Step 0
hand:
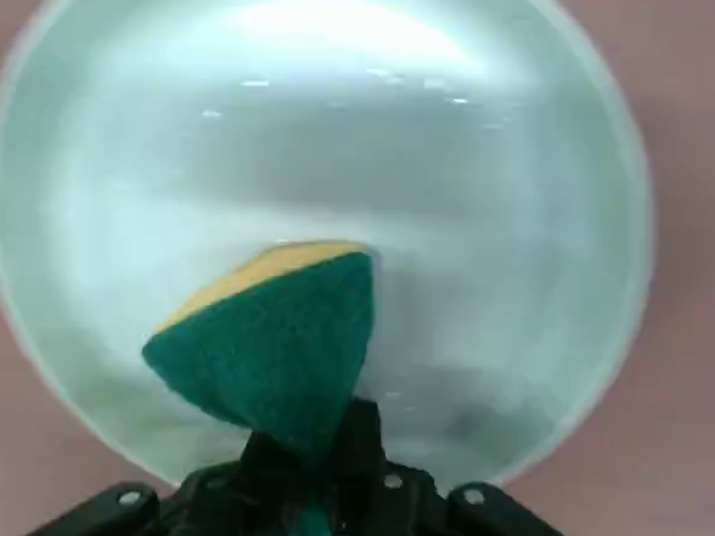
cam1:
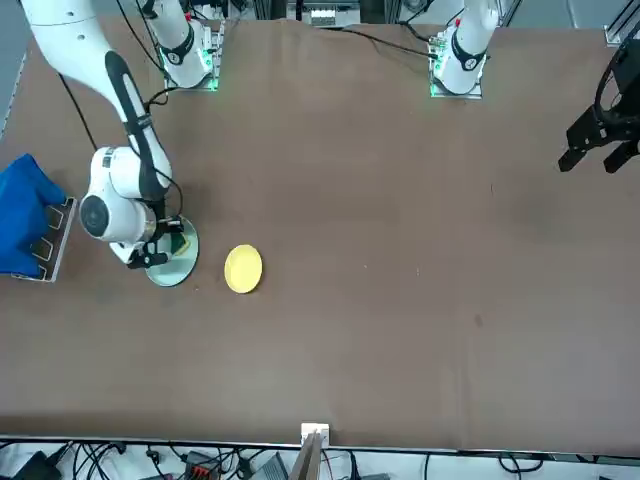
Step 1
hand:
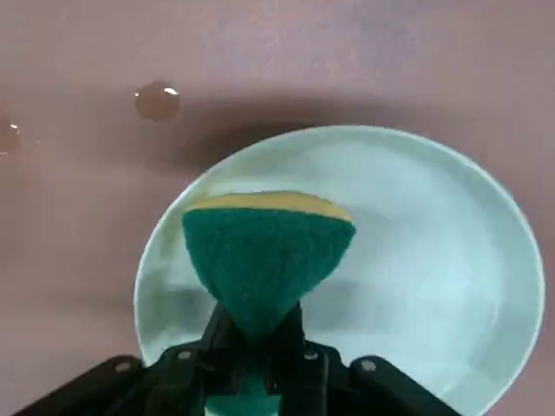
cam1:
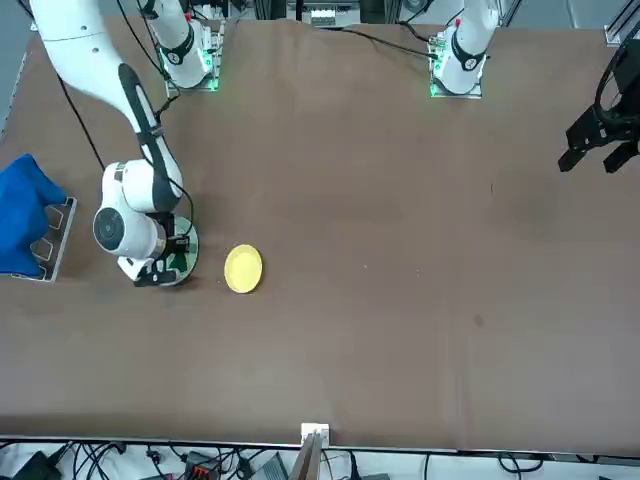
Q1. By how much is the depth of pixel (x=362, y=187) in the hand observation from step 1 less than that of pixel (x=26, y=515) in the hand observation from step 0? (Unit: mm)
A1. 57

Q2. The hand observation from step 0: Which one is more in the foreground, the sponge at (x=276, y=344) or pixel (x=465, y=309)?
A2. sponge at (x=276, y=344)

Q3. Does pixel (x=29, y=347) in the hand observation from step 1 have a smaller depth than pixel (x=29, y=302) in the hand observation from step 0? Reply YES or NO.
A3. NO

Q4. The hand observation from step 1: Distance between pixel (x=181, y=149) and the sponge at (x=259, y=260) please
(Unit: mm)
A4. 62

